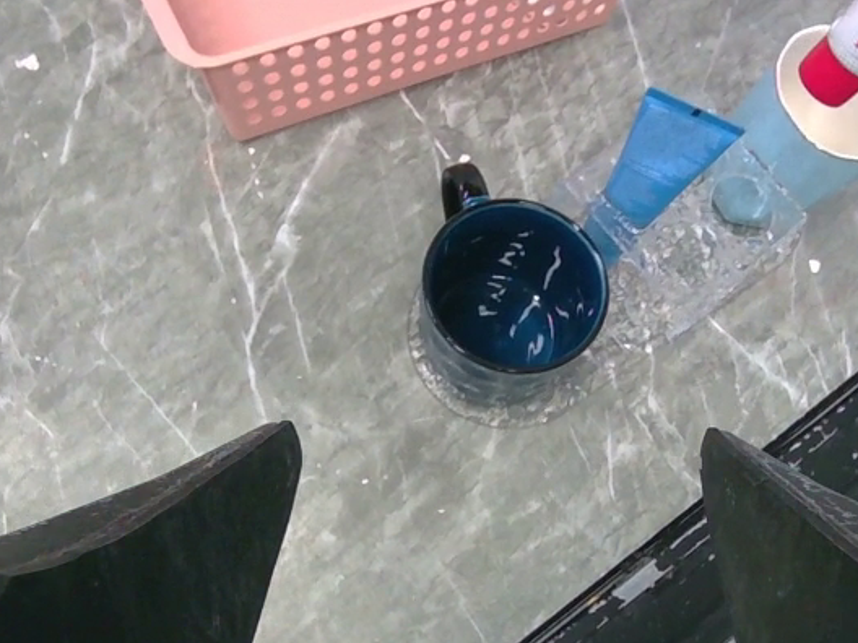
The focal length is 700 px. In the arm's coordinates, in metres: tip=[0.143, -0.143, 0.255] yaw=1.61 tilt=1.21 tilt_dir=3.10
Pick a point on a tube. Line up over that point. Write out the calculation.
Tube: at (683, 135)
Going straight down, the gripper lands at: (417, 528)
Offset right in the picture: about 0.097 m
Offset up in the picture: about 0.162 m
Picture right, in the arm's axes = (cos(yaw), sin(yaw)) = (cos(1.61), sin(1.61)) = (-0.039, 0.999)
Picture up, in the arm's axes = (-sin(yaw), cos(yaw)) = (-0.999, -0.039)
Move = offset right * picture right + offset up * picture up = 0.097 * (-0.039, 0.999) + 0.162 * (-0.999, -0.039) = (-0.166, 0.091) m
Target = tip + move = (0.143, -0.143) + (-0.166, 0.091) = (-0.023, -0.052) m
Length of the move = sqrt((-0.166)^2 + 0.091^2) = 0.189 m
Lined up to begin with (within 0.02 m)? 0.189 >= 0.02, so no
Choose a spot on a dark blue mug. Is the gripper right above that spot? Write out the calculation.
Dark blue mug: at (515, 284)
Going straight down, the gripper lands at: (417, 528)
Offset right in the picture: about 0.046 m
Offset up in the picture: about 0.136 m
Picture right, in the arm's axes = (cos(yaw), sin(yaw)) = (cos(1.61), sin(1.61)) = (-0.039, 0.999)
Picture up, in the arm's axes = (-sin(yaw), cos(yaw)) = (-0.999, -0.039)
Move = offset right * picture right + offset up * picture up = 0.046 * (-0.039, 0.999) + 0.136 * (-0.999, -0.039) = (-0.138, 0.041) m
Target = tip + move = (0.143, -0.143) + (-0.138, 0.041) = (0.005, -0.102) m
Length of the move = sqrt((-0.138)^2 + 0.041^2) = 0.144 m
Lined up (within 0.02 m)? 0.144 >= 0.02, so no
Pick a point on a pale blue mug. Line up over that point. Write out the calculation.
Pale blue mug: at (813, 146)
Going straight down, the gripper lands at: (417, 528)
Offset right in the picture: about 0.182 m
Offset up in the picture: about 0.187 m
Picture right, in the arm's axes = (cos(yaw), sin(yaw)) = (cos(1.61), sin(1.61)) = (-0.039, 0.999)
Picture up, in the arm's axes = (-sin(yaw), cos(yaw)) = (-0.999, -0.039)
Move = offset right * picture right + offset up * picture up = 0.182 * (-0.039, 0.999) + 0.187 * (-0.999, -0.039) = (-0.194, 0.175) m
Target = tip + move = (0.143, -0.143) + (-0.194, 0.175) = (-0.051, 0.032) m
Length of the move = sqrt((-0.194)^2 + 0.175^2) = 0.261 m
Lined up to begin with (within 0.02 m)? 0.261 >= 0.02, so no
